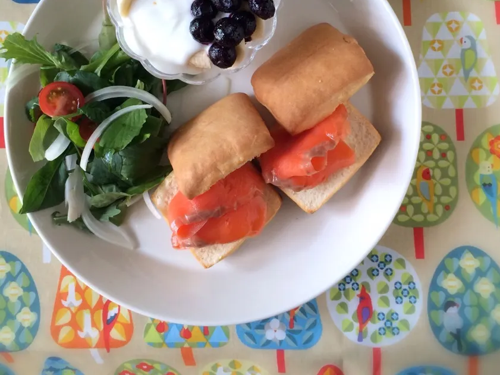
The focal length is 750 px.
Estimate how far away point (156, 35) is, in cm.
40.7
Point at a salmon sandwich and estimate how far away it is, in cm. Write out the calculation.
Position in the image: (315, 116)
Edges: (310, 212), (319, 25)
Size in the image = √((319 − 310)² + (212 − 25)²) = 187 px
Real size ≈ 11.0 cm
Distance from the camera = focal length × real size ÷ size in the image = 750 × 11.0 ÷ 187 = 44.1 cm
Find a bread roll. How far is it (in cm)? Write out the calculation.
Position in the image: (311, 77)
Edges: (266, 107), (359, 46)
Size in the image = √((359 − 266)² + (107 − 46)²) = 111 px
Real size ≈ 6.5 cm
Distance from the camera = focal length × real size ÷ size in the image = 750 × 6.5 ÷ 111 = 43.9 cm
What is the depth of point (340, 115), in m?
0.439
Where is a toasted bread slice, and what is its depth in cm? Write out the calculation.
Position in the image: (216, 249)
Edges: (153, 202), (267, 223)
Size in the image = √((267 − 153)² + (223 − 202)²) = 116 px
Real size ≈ 7.0 cm
Distance from the camera = focal length × real size ÷ size in the image = 750 × 7.0 ÷ 116 = 45.3 cm
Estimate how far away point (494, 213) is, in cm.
46.7
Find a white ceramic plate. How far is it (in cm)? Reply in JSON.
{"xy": [293, 230], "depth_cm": 46.0}
